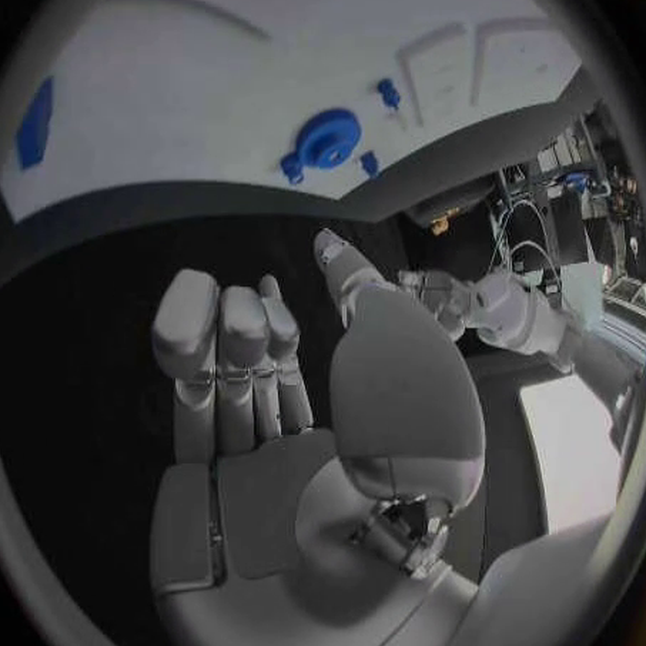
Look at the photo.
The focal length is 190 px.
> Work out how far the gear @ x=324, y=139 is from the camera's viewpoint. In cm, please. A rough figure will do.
13 centimetres
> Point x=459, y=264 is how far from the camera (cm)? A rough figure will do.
209 centimetres
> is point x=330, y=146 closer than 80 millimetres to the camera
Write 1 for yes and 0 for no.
0
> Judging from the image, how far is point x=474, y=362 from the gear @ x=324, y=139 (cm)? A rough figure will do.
300 centimetres
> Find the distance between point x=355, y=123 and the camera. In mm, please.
124 millimetres
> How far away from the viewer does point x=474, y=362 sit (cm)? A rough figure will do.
220 centimetres
